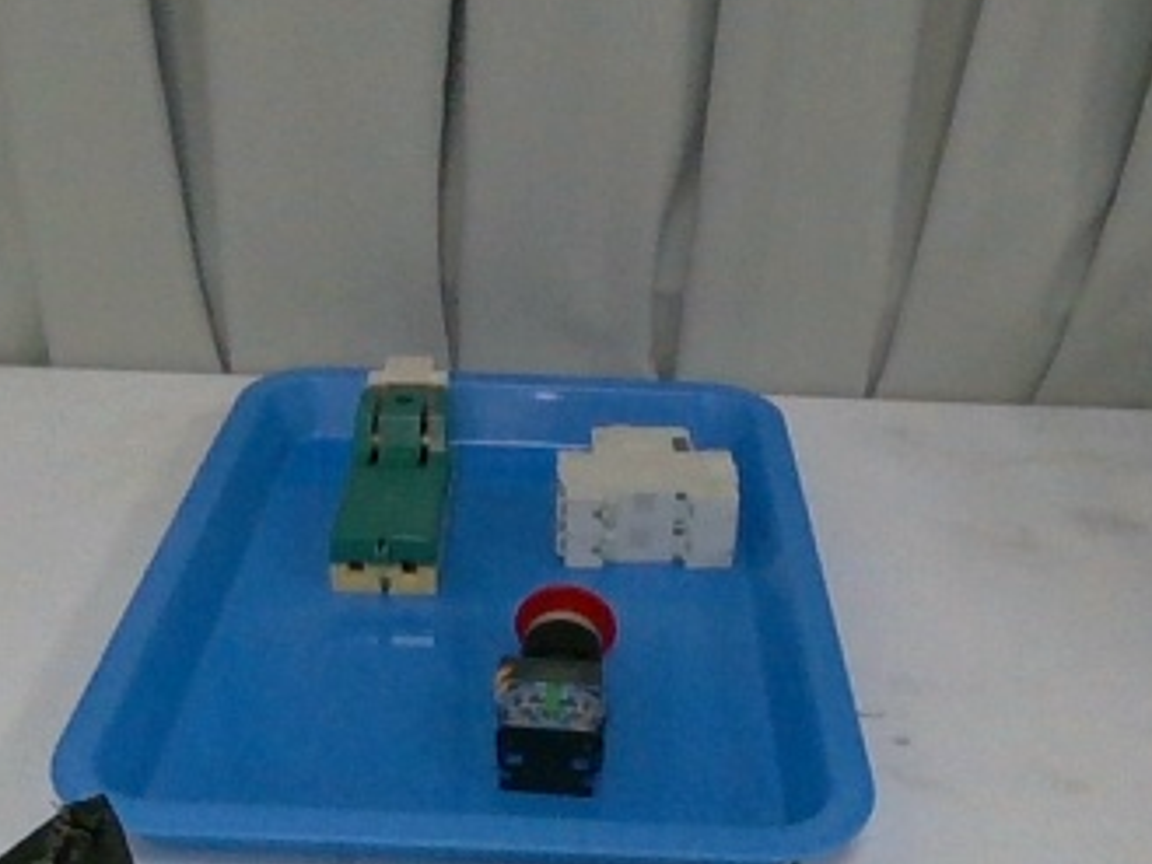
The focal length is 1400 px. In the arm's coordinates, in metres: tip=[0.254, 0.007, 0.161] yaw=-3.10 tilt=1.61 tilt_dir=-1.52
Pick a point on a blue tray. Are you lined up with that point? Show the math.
Blue tray: pixel (302, 715)
Going straight down, the gripper lands: below the image
Gap right in the image ≈ -0.091 m
Gap up in the image ≈ 0.345 m
Image right, in the arm's axes = (cos(yaw), sin(yaw)) = (cos(-3.10), sin(-3.10)) = (-0.999, -0.042)
Image up, in the arm's axes = (-sin(yaw), cos(yaw)) = (0.042, -0.999)
Move = gap right × image right + gap up × image up = -0.091 × (-0.999, -0.042) + 0.345 × (0.042, -0.999) = (0.105, -0.341) m
New position = tip + move = (0.254, 0.007) + (0.105, -0.341) = (0.359, -0.334) m
Distance to move = √(0.105² + (-0.341)²) = 0.357 m
Lined up (within 0.02 m)? 0.357 ≥ 0.02, so no
